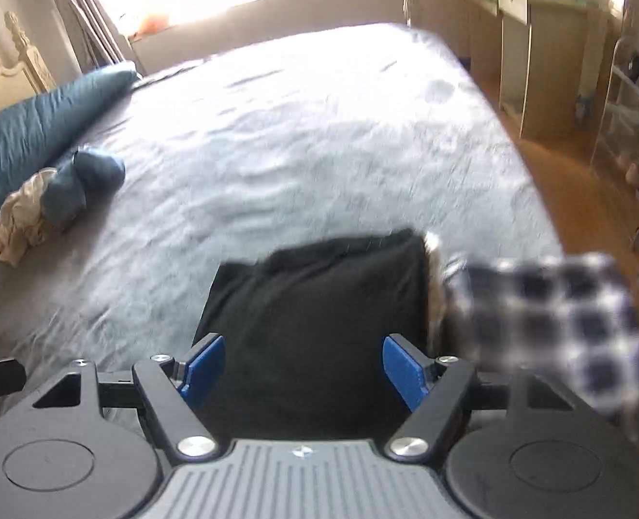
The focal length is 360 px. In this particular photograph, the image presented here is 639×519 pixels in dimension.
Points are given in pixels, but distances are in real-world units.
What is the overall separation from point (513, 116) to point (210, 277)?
1440 millimetres

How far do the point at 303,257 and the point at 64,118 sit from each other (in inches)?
52.03

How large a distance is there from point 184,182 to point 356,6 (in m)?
1.539

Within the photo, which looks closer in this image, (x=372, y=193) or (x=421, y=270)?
(x=421, y=270)

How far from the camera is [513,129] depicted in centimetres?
134.7

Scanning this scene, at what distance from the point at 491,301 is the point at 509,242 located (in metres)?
0.234

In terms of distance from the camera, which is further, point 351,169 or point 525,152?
point 525,152

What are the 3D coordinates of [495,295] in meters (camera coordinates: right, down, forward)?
(0.171, 0.033, 0.318)

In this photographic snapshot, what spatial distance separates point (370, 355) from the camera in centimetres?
24.8

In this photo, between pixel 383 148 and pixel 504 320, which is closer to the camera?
pixel 504 320

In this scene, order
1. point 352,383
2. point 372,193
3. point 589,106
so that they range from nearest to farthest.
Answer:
point 352,383, point 372,193, point 589,106

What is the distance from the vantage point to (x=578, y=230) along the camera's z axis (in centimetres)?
99.5

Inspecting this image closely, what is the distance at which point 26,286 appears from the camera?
0.706m

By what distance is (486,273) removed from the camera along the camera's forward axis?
0.331 metres

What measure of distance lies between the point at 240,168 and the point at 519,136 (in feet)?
4.003

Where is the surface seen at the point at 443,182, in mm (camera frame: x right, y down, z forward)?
(226, -141, 616)

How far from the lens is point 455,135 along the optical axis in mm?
711

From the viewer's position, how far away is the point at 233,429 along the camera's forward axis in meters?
0.243

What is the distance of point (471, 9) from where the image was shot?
133.2cm

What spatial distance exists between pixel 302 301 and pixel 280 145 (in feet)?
1.955

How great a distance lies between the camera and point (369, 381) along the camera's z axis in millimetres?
237

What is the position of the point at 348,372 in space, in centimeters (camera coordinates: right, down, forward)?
(2.1, 8.0, 24.6)

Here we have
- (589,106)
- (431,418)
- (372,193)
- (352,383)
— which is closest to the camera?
(431,418)
